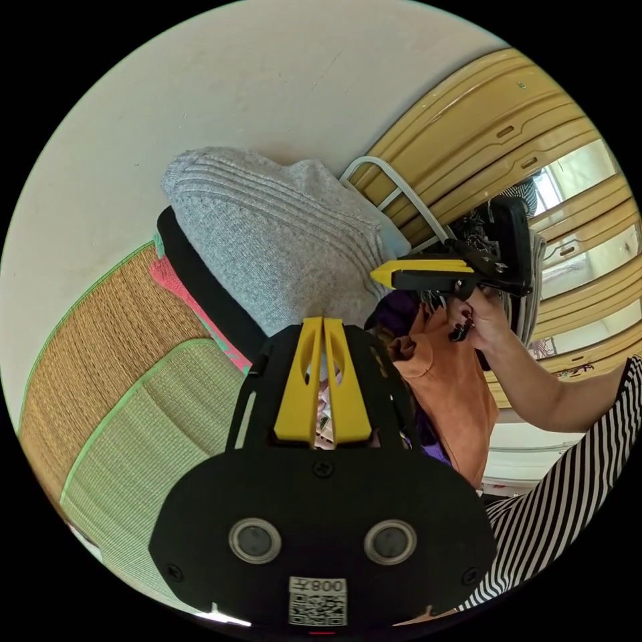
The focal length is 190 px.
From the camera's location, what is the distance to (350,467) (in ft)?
0.157

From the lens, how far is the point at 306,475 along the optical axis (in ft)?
0.150

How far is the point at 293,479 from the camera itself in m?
0.045

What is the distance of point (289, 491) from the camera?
0.042 m

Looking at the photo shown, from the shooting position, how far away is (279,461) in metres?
0.049

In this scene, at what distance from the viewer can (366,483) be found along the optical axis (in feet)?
0.142

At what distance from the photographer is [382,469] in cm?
4.7

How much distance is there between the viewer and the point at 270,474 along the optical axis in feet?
0.149
